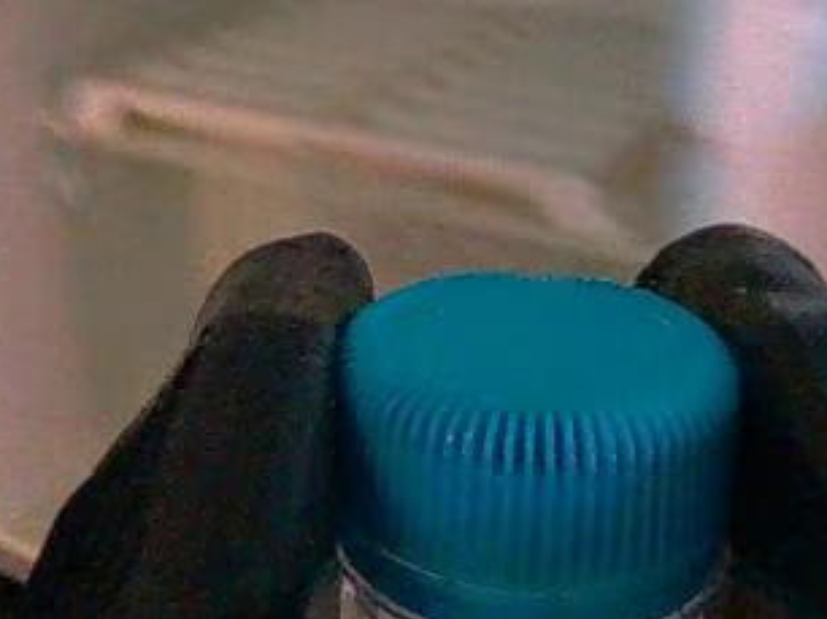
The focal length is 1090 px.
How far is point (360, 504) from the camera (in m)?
0.074
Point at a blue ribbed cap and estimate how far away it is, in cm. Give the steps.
Pixel: (541, 423)
Edges: (347, 462), (731, 462)
Size in pixels = 731 - 347 = 384 px
Physical size ≈ 2.5 cm
Distance from the camera = focal length × physical size / size in pixels = 1090 × 2.5 / 384 = 7.1 cm
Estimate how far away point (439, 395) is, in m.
0.071
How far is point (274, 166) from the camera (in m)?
0.519
